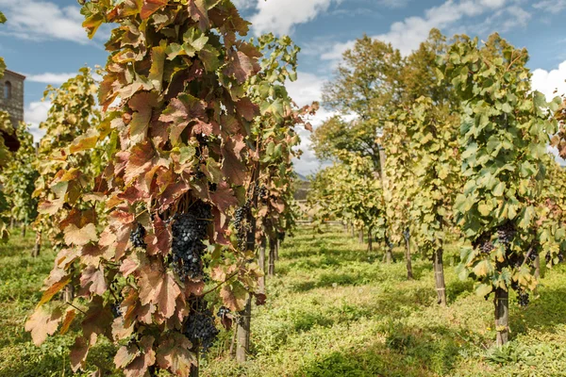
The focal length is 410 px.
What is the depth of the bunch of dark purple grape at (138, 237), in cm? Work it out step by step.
Edge pixels: (138, 223), (138, 247)
Real size ≈ 12.4 cm
Size in pixels = 247 - 223 = 24 px
Depth = focal length * real size / size in pixels = 410 * 12.4 / 24 = 211.8 cm
